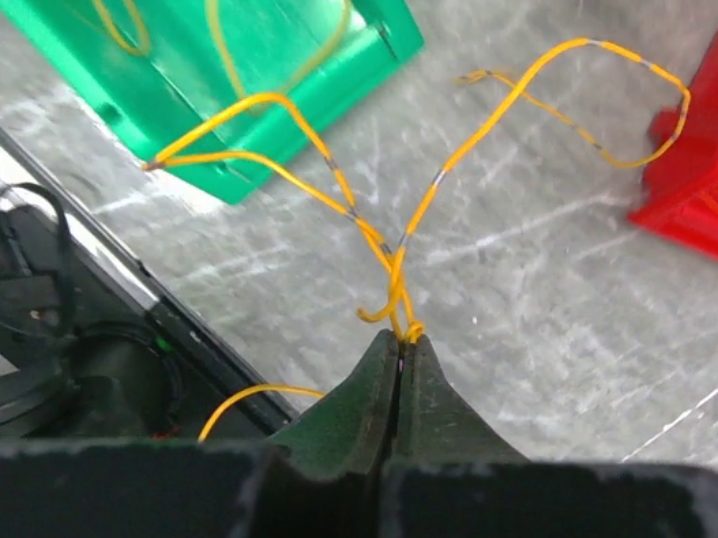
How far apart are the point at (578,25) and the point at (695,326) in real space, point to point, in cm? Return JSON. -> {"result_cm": 19.8}
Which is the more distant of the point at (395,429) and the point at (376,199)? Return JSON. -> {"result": "point at (376,199)"}
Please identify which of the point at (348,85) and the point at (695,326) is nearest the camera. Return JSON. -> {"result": "point at (348,85)"}
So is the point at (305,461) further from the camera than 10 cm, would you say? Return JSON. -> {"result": false}
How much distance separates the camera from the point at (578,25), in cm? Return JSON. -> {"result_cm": 29.7}
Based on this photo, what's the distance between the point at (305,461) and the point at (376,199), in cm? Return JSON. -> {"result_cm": 25.9}
